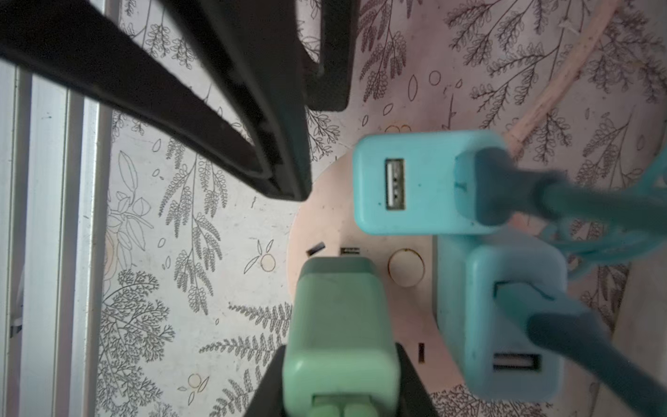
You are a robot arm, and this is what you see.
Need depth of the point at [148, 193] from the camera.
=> 17.0 cm.
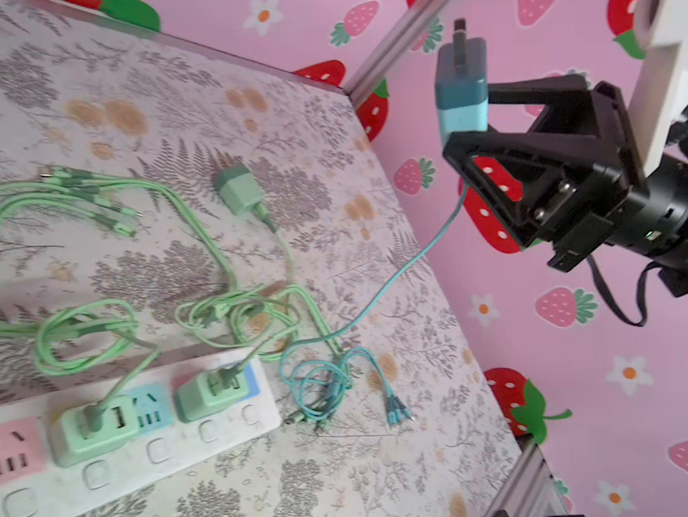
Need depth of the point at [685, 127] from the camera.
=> 23.8 cm.
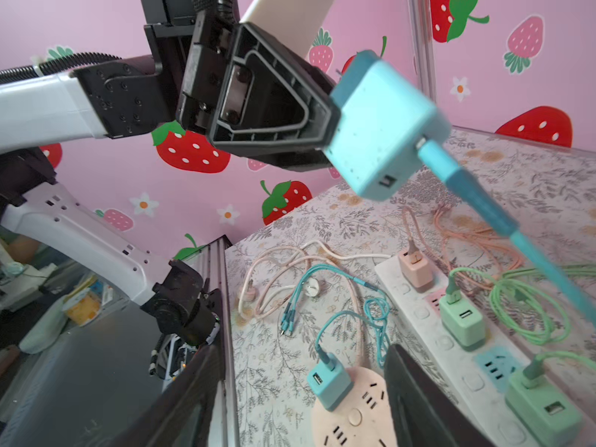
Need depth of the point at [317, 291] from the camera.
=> 44.0 cm.
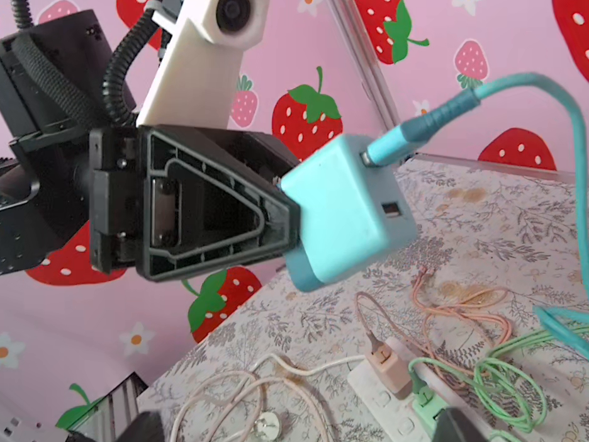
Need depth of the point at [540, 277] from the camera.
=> 52.8 cm.
